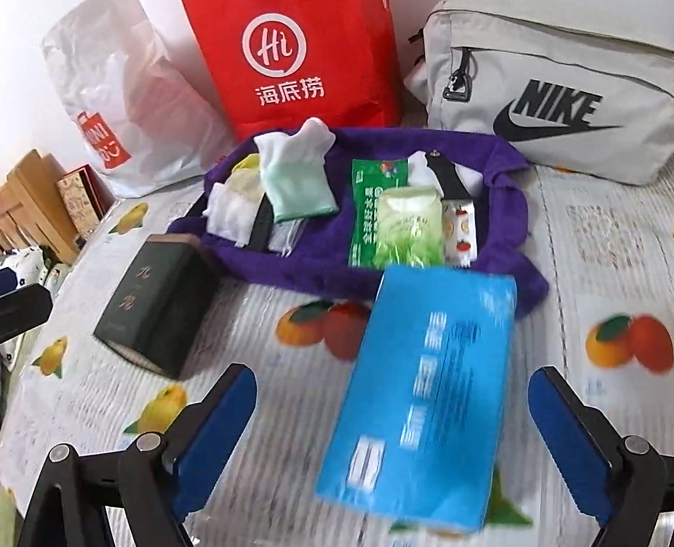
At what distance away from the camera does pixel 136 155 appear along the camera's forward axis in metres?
0.43

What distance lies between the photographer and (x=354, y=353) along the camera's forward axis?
26.5 centimetres

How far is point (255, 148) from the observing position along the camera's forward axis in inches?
17.94

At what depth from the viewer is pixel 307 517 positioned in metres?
0.19

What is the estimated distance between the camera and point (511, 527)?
0.15 m

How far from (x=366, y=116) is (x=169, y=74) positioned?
0.30 meters

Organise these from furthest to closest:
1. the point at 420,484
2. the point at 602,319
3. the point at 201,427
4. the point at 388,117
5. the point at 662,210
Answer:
the point at 388,117 > the point at 662,210 > the point at 602,319 > the point at 420,484 > the point at 201,427

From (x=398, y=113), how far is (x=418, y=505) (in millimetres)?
459

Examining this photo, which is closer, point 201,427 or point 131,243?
point 201,427

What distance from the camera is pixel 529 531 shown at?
0.489 ft

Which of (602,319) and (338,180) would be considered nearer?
(602,319)

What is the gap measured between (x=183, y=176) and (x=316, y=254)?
289 millimetres

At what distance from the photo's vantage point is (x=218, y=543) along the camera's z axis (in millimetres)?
192

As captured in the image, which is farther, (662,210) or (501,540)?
(662,210)

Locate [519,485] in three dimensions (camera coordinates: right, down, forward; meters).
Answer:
(0.108, 0.134, 0.171)

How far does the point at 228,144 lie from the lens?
0.51 meters

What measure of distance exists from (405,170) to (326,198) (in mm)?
84

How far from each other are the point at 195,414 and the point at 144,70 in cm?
47.3

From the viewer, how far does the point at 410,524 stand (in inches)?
6.94

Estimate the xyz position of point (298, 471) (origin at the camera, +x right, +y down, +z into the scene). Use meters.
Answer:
(-0.031, 0.135, 0.218)

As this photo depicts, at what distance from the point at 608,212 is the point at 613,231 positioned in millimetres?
27

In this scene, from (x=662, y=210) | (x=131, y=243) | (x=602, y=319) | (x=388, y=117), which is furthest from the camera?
(x=131, y=243)

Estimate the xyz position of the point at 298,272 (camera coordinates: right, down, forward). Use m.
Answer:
(-0.032, -0.001, 0.291)
